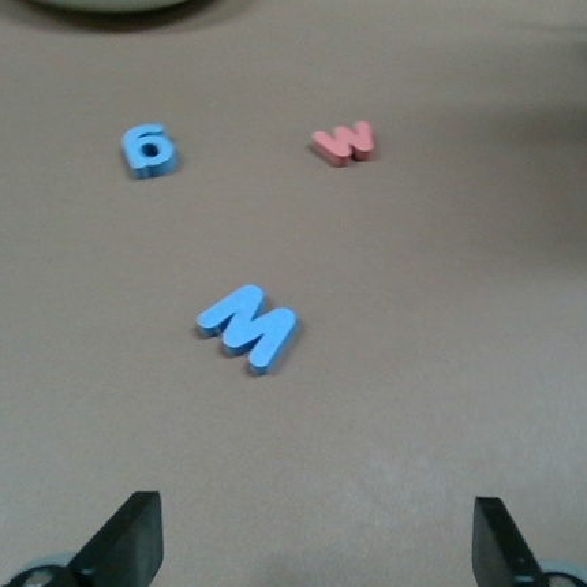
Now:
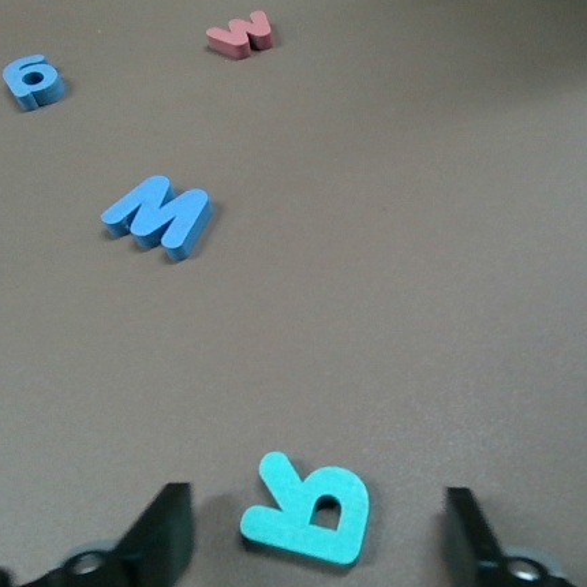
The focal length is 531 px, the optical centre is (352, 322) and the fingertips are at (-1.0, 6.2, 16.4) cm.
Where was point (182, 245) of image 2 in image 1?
[266, 365]
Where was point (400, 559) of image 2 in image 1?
out of view
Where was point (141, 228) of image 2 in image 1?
[231, 339]
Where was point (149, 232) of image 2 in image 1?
[238, 345]
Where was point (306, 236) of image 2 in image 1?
[376, 373]
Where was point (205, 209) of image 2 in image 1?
[291, 331]
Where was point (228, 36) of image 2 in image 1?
[333, 143]
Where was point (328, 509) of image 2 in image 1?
out of view
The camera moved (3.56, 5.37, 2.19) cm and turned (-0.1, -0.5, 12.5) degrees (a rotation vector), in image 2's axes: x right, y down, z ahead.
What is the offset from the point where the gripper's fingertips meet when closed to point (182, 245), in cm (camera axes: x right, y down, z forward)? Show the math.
Same point in image 1: (266, 365)
Lens distortion: small
Without the rotation = (266, 365) rotated by (0.1, 0.5, -12.5) degrees = (282, 381)
Shift in y = 381 - 245 = 136 px
Pixels from centre = 381 - 322 = 59 px
Depth = (focal length * move down - pixels from centre * move ahead) / shift = (531 * 5.37 - 59 * 2.19) / 136 = (2851.47 - 129.21) / 136 = 2722.26 / 136 = 20.0 cm
Right of the camera = (x - centre x) * depth / focal length = (182 - 352) * 20.0 / 531 = -6.4 cm
Down from the camera = (y - centre y) * depth / focal length = (245 - 322) * 20.0 / 531 = -2.9 cm
Offset = (right, down, depth) - fingertips = (-6.4, -2.9, 20.0) - (-1.0, 6.2, 16.4) = (-5.4, -9.1, 3.6) cm
Would the fingertips close on that exact spot? no
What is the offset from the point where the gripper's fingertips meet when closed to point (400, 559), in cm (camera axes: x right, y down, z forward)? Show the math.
Same point in image 1: out of view, so can't triangulate
Estimated depth ~ 14.7 cm
Right of the camera = (x - centre x) * depth / focal length = (400 - 352) * 14.7 / 531 = 1.3 cm
Down from the camera = (y - centre y) * depth / focal length = (559 - 322) * 14.7 / 531 = 6.6 cm
Offset = (right, down, depth) - fingertips = (1.3, 6.6, 14.7) - (-1.0, 6.2, 16.4) = (2.3, 0.4, -1.7) cm
Would the fingertips close on that exact spot? maybe
